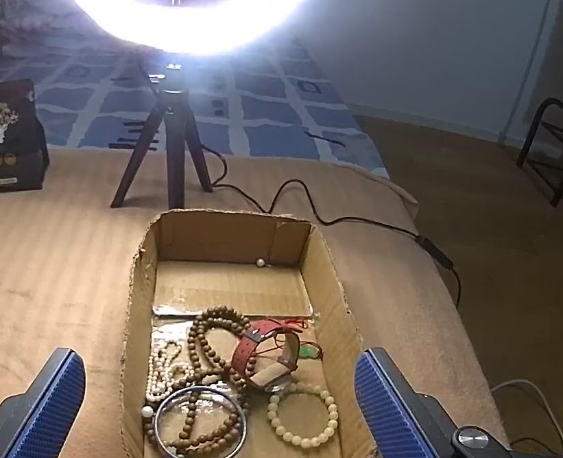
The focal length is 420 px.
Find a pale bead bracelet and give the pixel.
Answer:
(302, 423)

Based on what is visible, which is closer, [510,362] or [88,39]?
[510,362]

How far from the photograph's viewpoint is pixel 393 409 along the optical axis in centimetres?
9.1

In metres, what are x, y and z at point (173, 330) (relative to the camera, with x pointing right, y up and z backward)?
(-0.096, -0.092, -0.366)

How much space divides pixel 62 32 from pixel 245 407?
1107 mm

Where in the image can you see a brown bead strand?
(212, 334)

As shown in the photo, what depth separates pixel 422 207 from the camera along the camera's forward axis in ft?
4.286

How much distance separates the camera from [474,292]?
1021mm

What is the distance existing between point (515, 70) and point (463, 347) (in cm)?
182.0

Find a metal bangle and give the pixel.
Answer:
(201, 426)

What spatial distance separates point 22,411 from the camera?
2.91 inches

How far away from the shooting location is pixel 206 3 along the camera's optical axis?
0.351 m

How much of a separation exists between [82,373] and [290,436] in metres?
0.235

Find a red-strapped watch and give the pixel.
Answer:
(263, 358)

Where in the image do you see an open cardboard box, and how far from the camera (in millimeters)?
(332, 306), 376 millimeters

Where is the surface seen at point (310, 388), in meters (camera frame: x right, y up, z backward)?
(0.027, -0.133, -0.338)

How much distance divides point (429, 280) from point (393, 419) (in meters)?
0.447

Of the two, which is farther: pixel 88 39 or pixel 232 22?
pixel 88 39

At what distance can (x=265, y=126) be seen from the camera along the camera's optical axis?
0.782m

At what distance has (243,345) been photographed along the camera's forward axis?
12.35 inches

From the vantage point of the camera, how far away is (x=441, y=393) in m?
0.367

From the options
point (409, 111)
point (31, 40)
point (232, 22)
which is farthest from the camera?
point (409, 111)
